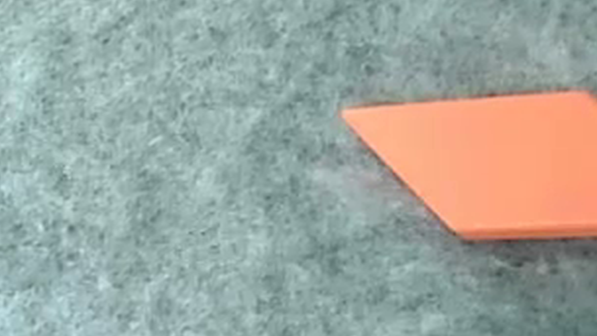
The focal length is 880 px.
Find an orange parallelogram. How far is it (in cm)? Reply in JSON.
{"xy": [541, 166], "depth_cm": 14.9}
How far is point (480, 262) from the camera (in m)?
0.158
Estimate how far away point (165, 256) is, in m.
0.179
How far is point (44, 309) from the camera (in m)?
0.186
